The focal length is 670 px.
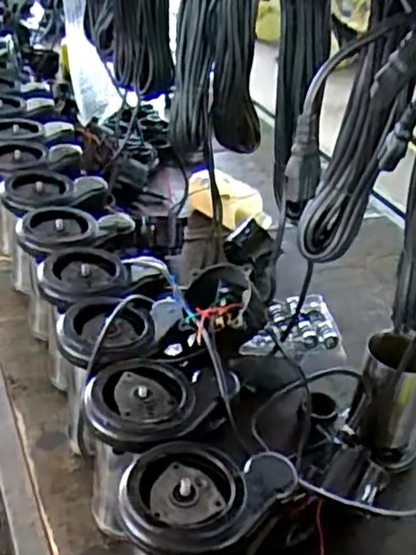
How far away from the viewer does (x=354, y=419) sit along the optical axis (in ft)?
2.83

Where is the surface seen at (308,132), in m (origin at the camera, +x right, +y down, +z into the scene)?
(0.077, -0.110, 0.507)

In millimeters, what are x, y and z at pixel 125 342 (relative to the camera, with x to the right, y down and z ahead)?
(-98, 78, 804)

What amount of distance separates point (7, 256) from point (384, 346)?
2.323 ft

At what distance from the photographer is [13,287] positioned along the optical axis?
1.17 metres

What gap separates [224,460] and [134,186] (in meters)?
0.90

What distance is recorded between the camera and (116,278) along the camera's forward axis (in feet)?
2.99

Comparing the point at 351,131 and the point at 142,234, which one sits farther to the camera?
the point at 142,234

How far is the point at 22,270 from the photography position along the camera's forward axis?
3.781 feet

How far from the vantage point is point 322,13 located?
684mm

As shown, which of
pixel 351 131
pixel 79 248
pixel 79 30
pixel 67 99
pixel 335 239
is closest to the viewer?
pixel 351 131

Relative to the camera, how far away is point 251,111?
1000 mm

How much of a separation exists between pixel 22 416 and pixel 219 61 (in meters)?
0.55

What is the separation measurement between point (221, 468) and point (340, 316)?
27.47 inches

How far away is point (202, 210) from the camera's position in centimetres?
129.0

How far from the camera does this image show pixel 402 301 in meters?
0.61

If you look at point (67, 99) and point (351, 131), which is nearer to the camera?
point (351, 131)

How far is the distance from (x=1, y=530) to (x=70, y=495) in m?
0.85

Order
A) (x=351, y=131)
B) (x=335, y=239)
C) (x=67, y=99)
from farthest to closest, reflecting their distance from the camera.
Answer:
(x=67, y=99), (x=335, y=239), (x=351, y=131)

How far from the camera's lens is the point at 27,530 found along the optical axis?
76.5cm

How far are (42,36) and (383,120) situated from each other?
69.74 inches

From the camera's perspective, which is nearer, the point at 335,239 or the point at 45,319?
the point at 335,239

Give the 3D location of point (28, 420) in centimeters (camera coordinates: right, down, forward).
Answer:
(-23.9, 19.1, 90.8)
